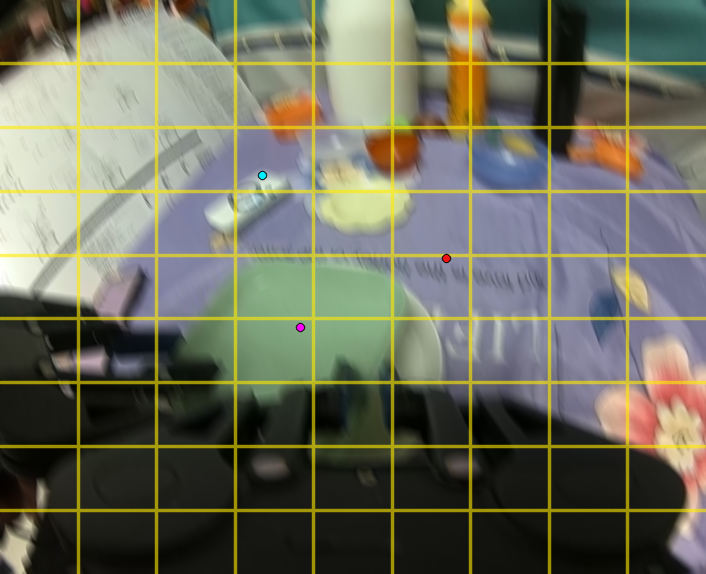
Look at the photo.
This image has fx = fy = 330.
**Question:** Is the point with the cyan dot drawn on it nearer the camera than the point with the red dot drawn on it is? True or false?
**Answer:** False

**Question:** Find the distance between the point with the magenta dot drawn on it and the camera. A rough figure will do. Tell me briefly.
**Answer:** Roughly 19 centimeters from the viewpoint.

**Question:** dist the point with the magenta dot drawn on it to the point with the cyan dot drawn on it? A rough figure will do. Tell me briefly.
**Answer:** Straight line: 28 centimeters.

